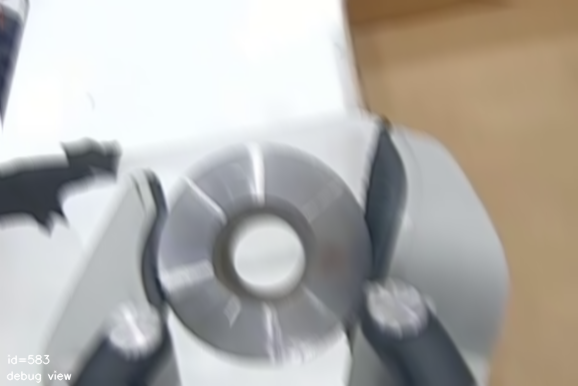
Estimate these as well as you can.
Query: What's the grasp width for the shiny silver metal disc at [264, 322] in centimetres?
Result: 3.7 cm
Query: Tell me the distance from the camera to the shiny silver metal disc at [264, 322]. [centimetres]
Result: 10.1 cm
